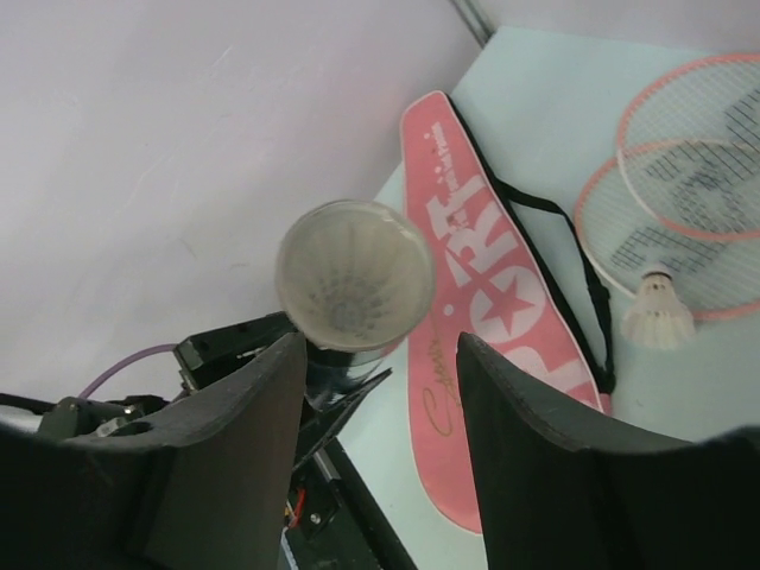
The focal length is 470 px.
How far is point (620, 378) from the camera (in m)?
0.483
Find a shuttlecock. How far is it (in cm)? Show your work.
Position in the image: (658, 321)
Endpoints: (638, 290), (670, 348)
Size in the image = √((670 - 638)² + (348 - 290)²) = 66 px
Physical size ≈ 6.5 cm
Depth = focal length · physical size / size in the image = 470 · 6.5 / 66 = 46.3 cm
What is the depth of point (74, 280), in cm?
71.5
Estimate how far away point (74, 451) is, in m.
0.042
